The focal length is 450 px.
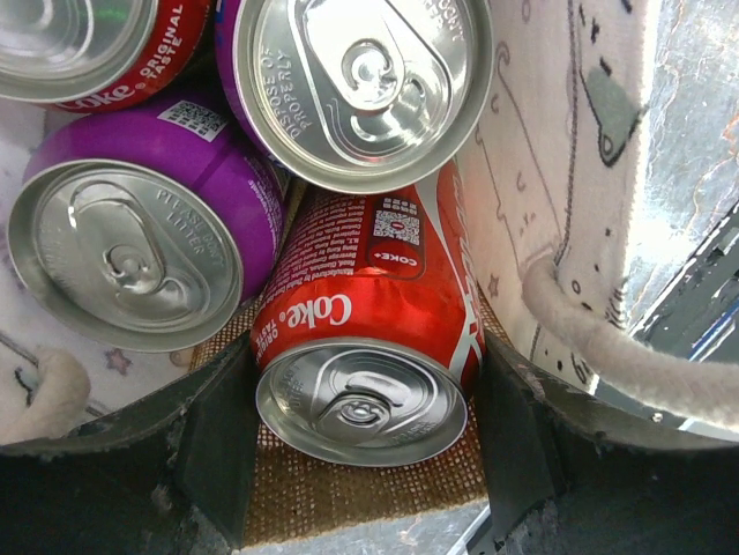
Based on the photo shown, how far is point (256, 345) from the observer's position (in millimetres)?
110

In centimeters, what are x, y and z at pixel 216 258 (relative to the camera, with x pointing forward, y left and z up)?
(10.7, 3.8, 0.4)

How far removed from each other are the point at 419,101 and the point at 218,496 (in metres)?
0.09

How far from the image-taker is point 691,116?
0.753ft

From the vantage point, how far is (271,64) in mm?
90

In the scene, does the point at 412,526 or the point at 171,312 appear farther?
the point at 412,526

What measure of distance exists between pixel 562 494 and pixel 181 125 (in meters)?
0.10

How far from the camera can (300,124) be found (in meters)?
0.10

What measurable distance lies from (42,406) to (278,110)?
3.28 inches

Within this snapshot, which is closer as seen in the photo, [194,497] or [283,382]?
[194,497]

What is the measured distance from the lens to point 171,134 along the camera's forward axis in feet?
0.32

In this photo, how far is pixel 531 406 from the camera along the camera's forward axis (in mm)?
85

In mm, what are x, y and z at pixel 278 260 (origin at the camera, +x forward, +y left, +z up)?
(122, 26, 4)

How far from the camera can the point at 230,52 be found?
88mm

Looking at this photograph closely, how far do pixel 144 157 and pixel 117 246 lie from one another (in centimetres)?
2.3

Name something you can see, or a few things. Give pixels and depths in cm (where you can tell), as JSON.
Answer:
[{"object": "red Coke can", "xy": [368, 312], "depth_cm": 9.8}, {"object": "rope handle", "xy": [607, 354]}]

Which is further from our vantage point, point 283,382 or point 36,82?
point 283,382

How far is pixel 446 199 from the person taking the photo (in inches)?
5.43
